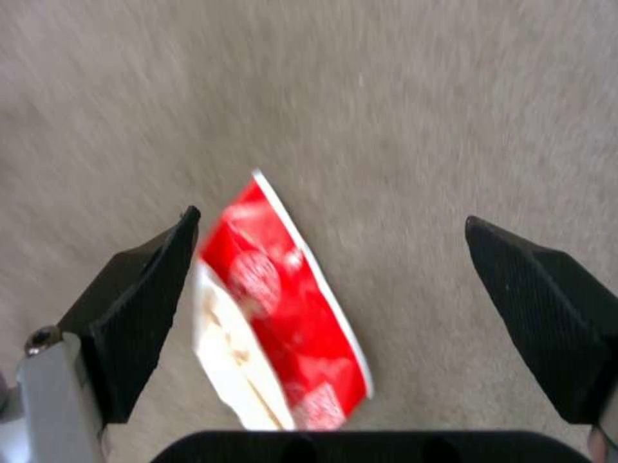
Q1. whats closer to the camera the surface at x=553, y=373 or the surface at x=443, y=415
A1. the surface at x=553, y=373

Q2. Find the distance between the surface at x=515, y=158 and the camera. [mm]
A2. approx. 308 mm

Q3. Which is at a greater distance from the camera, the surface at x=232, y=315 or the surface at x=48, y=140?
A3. the surface at x=48, y=140

